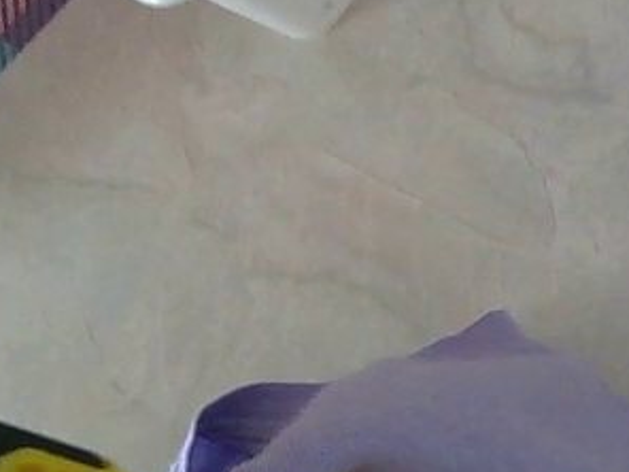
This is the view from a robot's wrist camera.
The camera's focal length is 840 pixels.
Pixel (58, 345) closer than 60cm to the lens? True or false?
true

Pixel (215, 105) closer than 20cm to the lens? True or false?
false

Pixel (309, 379) closer than 17cm to the lens? True or false?
false

